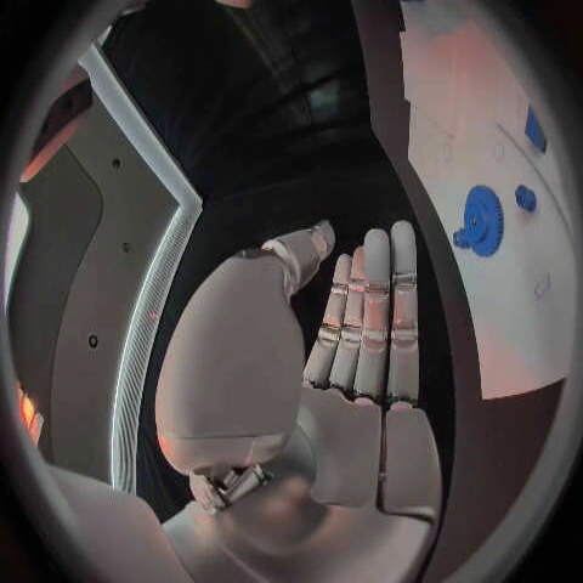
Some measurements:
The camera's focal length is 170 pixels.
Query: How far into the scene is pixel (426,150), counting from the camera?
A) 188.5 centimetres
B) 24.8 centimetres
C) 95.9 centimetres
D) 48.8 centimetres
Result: B
